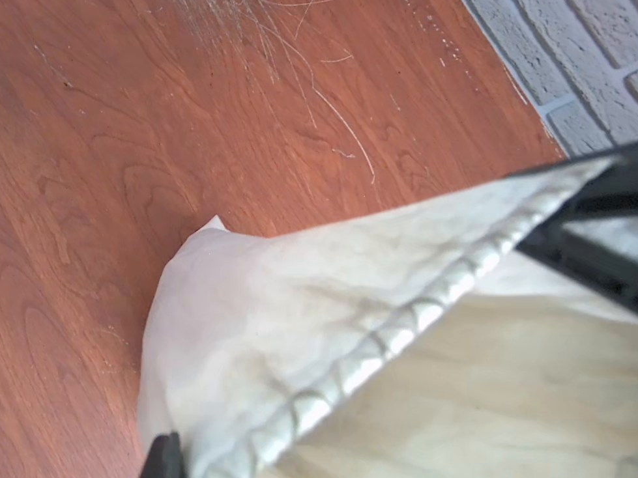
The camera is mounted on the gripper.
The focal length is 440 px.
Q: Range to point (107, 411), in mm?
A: About 334 millimetres
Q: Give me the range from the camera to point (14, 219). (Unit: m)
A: About 0.319 metres
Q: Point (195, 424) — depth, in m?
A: About 0.094 metres
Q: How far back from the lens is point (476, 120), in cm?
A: About 57.1 centimetres
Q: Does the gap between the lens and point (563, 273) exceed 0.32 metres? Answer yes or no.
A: No
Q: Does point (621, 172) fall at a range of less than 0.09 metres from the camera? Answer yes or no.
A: No
